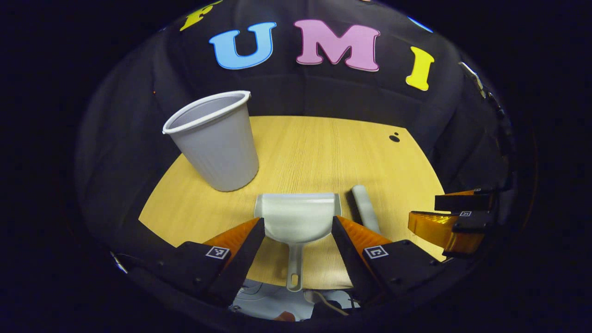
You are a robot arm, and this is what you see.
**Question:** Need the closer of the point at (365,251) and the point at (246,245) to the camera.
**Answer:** the point at (365,251)

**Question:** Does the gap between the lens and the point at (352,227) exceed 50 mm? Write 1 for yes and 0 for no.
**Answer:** 1

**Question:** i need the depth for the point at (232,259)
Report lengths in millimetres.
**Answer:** 64 mm

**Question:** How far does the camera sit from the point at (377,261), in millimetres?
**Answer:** 53 mm

